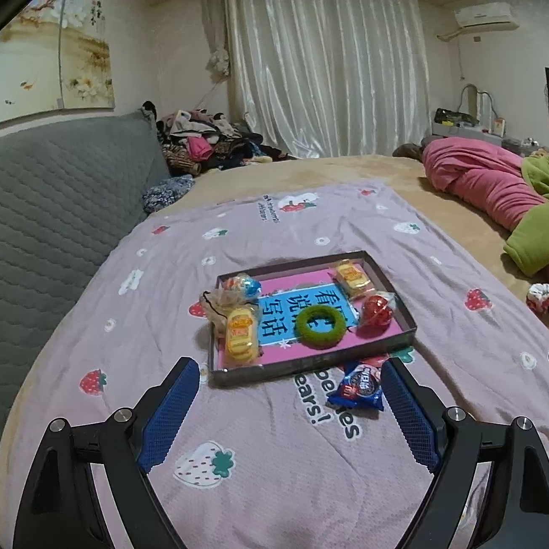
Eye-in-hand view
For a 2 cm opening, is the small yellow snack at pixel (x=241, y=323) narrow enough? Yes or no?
no
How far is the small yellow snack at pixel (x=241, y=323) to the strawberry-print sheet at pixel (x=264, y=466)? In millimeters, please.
approximately 193 mm
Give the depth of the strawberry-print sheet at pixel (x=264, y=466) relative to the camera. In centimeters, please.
approximately 24.2 cm
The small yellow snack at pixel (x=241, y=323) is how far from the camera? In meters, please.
approximately 0.357 m
